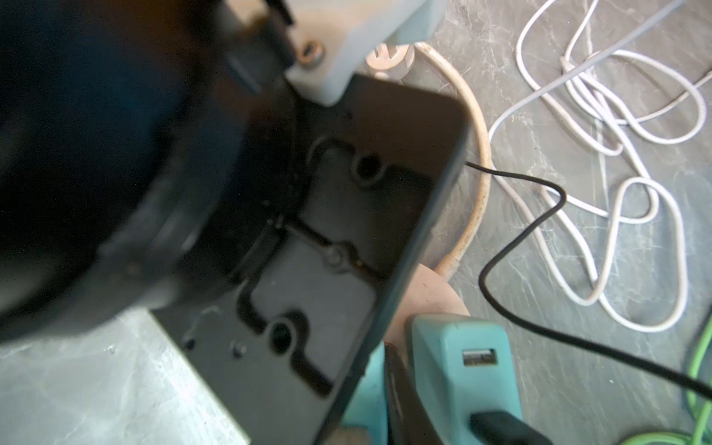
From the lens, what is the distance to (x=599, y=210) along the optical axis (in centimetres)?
18.5

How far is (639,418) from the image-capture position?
0.150 m

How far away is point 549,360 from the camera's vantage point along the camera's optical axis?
0.157 meters

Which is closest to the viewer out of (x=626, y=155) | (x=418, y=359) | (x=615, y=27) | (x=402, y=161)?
(x=402, y=161)

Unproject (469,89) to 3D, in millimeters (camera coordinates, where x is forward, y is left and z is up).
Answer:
(203, -100, 95)

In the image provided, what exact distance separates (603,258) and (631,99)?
14.6cm

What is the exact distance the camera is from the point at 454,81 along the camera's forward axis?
0.688 feet

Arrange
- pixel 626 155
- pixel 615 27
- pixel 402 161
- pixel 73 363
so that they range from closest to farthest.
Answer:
pixel 402 161
pixel 73 363
pixel 626 155
pixel 615 27

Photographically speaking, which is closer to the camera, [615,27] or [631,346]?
[631,346]

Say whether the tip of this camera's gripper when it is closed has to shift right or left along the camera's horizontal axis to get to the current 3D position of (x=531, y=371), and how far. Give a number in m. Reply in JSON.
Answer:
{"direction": "right", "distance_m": 0.115}

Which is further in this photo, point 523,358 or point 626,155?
point 626,155

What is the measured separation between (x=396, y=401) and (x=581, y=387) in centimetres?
16.9

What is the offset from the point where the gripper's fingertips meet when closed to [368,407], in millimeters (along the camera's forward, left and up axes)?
(-30, -6, 4)

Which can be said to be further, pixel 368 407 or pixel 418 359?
pixel 418 359

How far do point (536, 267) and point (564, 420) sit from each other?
84 millimetres

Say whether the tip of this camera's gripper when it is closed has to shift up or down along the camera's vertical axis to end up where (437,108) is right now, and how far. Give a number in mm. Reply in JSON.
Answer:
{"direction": "up", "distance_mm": 68}

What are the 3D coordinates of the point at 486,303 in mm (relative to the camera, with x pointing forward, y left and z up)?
(165, -92, -55)

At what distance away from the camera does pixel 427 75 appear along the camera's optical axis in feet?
0.706

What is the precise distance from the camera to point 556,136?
0.670ft

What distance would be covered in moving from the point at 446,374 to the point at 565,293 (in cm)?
14.0

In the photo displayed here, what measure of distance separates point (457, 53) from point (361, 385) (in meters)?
0.256

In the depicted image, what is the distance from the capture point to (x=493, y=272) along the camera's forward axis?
0.171 metres

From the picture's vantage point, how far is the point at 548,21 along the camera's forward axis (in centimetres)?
24.1

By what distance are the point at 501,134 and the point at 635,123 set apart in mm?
111

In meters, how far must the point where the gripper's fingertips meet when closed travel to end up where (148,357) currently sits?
0.132

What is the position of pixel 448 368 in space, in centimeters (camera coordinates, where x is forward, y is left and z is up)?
(8.7, -3.5, -5.0)

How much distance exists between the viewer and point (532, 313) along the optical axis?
0.164 metres
